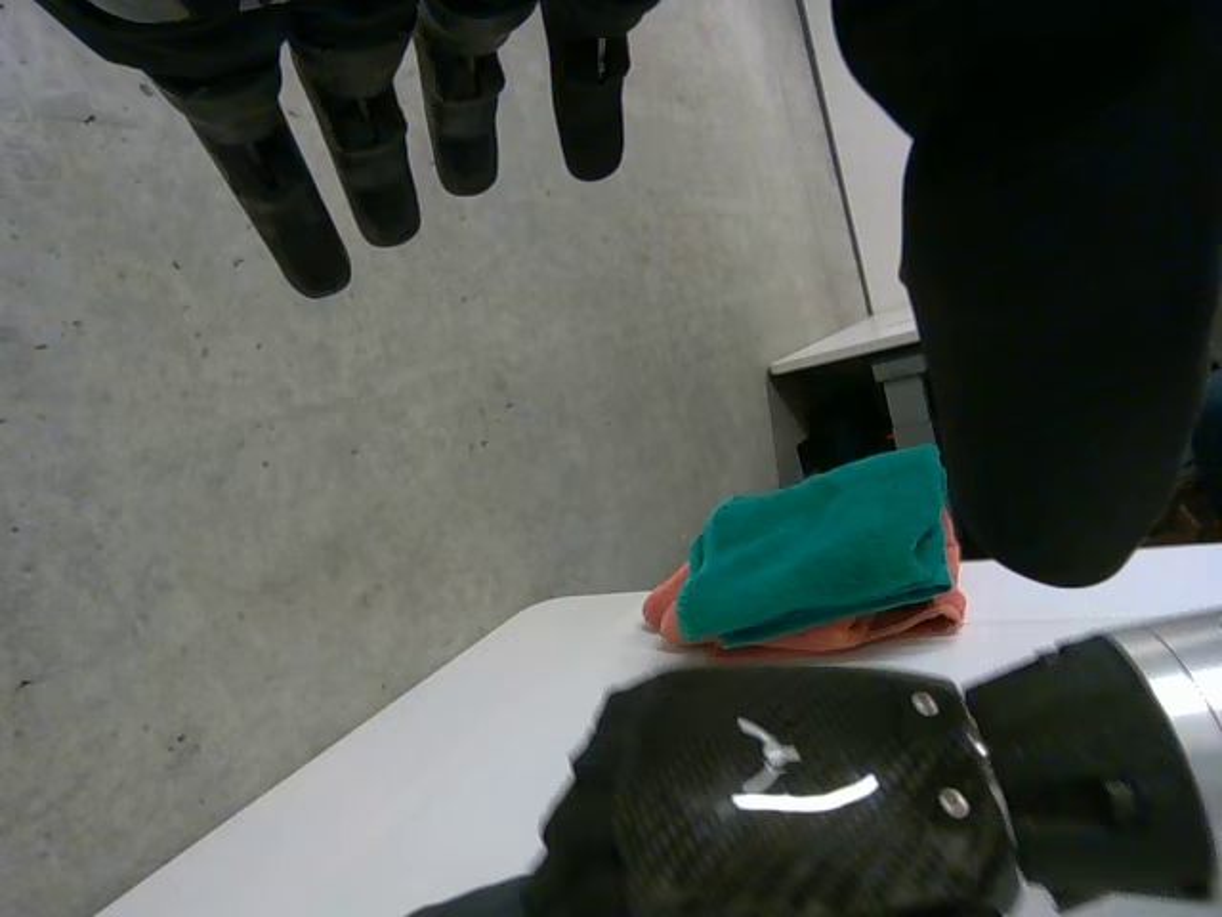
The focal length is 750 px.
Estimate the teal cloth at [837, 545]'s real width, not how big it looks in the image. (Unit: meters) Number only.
0.111
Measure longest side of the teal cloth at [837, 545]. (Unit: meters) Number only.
0.192
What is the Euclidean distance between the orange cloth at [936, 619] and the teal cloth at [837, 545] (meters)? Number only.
0.110
